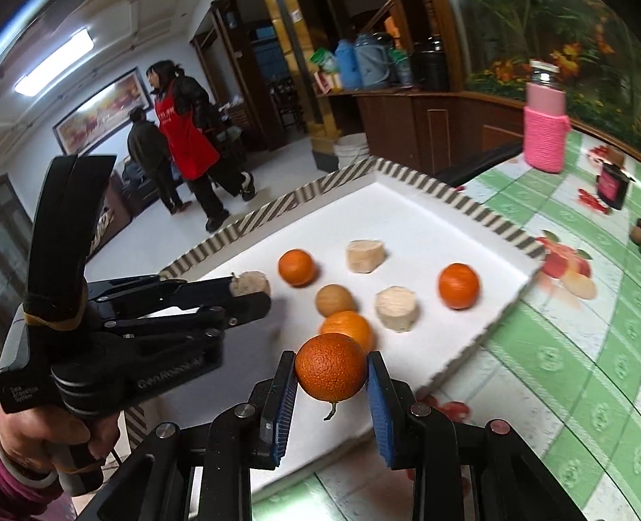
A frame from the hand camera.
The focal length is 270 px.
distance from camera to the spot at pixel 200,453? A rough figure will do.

Looks like 0.06 m.

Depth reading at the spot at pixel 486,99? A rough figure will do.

I'd say 0.89 m.

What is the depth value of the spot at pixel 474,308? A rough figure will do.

Looks like 0.17 m.

